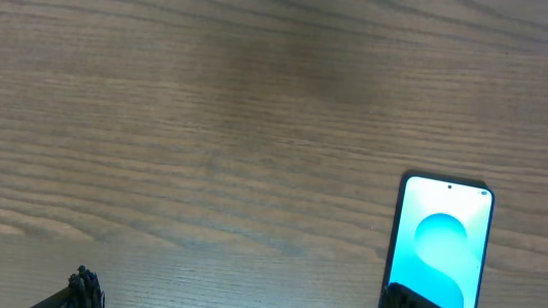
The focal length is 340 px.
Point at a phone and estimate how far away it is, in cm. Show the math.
Position in the image: (444, 210)
Edge pixels: (390, 237), (485, 254)
Apparent size = √((485 − 390)² + (254 − 237)²) = 97 px
True size ≈ 7.8 cm
Distance = focal length × true size / apparent size = 340 × 7.8 / 97 = 27.3 cm
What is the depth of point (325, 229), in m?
0.282
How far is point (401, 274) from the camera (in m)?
0.274
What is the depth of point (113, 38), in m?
0.291
